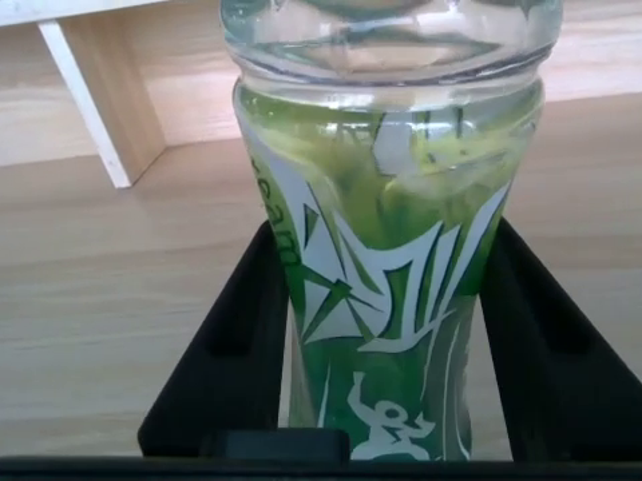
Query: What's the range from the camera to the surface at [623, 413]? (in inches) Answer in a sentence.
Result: From where the picture was taken, the surface at [623, 413] is about 2.4 inches away.
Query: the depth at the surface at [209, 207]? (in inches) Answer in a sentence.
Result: Relative to the camera, the surface at [209, 207] sits at a depth of 14.7 inches.
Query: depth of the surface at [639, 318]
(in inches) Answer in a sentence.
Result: The distance between the lens and the surface at [639, 318] is 8.4 inches.
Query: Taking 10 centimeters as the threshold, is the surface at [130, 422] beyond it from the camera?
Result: Yes
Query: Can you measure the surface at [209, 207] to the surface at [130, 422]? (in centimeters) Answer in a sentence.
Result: The segment joining the surface at [209, 207] and the surface at [130, 422] has a length of 19.9 centimeters.
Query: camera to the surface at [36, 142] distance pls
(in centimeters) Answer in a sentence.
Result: Relative to the camera, the surface at [36, 142] sits at a depth of 53.6 centimeters.
